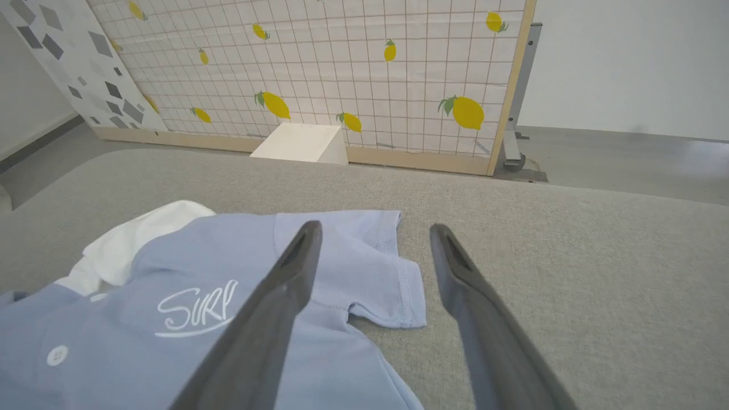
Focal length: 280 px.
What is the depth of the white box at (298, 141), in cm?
88.3
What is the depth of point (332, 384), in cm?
17.8
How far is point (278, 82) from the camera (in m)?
0.851
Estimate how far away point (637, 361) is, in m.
0.171
